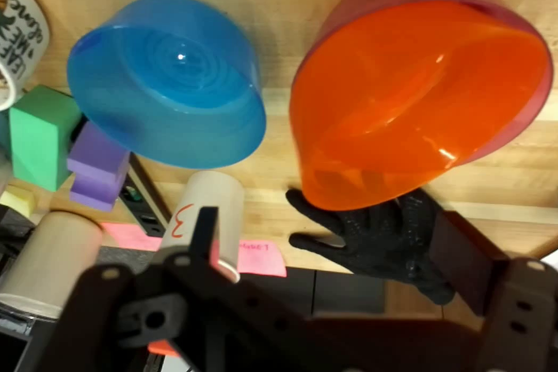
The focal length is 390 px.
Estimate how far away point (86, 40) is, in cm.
20.1
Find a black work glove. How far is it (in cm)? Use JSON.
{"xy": [384, 231], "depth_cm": 35.5}
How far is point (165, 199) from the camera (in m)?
0.43
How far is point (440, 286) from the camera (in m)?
0.37
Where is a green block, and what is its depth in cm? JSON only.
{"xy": [45, 113], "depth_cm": 29.2}
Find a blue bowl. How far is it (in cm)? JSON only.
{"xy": [164, 71], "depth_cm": 27.1}
